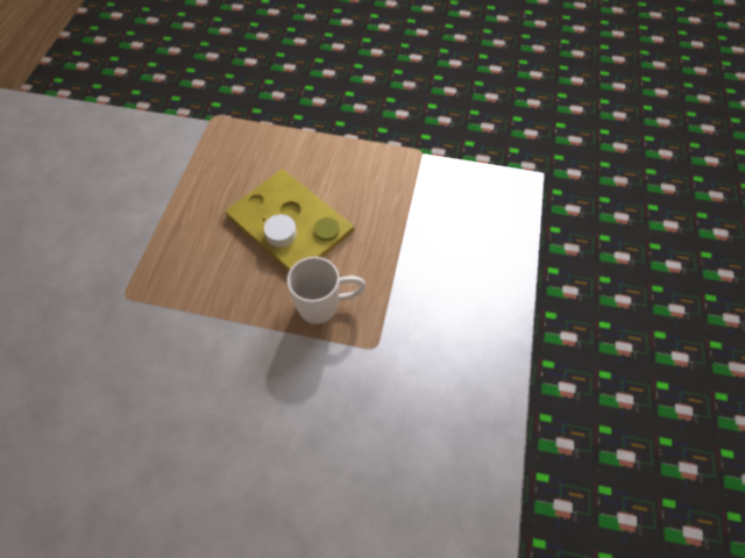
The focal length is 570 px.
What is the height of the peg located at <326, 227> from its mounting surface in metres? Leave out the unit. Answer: 0.008
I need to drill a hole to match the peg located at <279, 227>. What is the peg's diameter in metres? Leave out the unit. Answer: 0.050
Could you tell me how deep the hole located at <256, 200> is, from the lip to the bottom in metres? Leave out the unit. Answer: 0.007
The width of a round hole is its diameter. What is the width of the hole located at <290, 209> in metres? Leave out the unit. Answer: 0.035
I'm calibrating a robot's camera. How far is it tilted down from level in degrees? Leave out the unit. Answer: 60
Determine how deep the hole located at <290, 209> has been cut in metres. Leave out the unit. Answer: 0.010
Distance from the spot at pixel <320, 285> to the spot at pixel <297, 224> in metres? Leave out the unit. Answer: 0.123
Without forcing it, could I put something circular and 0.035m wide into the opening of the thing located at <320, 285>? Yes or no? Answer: yes
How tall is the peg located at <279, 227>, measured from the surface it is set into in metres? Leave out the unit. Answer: 0.020
